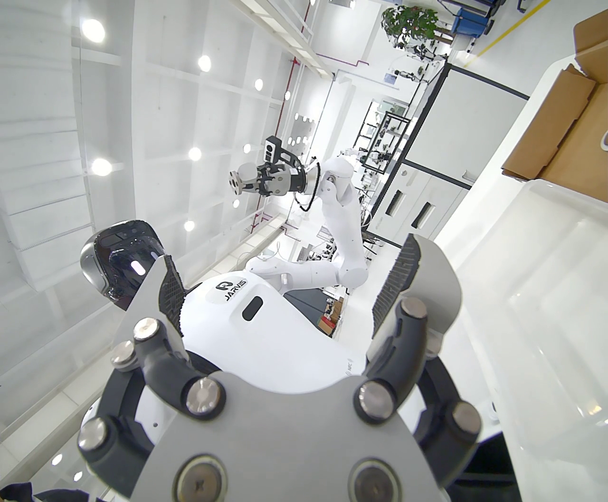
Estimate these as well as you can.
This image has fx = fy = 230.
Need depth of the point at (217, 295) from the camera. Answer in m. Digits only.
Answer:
0.462
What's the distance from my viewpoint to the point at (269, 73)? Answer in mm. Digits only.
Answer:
5525
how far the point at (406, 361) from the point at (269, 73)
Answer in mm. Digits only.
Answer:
6926
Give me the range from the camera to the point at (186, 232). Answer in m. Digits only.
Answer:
5.578
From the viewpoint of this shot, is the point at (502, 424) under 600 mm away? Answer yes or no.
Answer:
Yes.
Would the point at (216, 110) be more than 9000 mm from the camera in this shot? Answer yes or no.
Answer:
No.
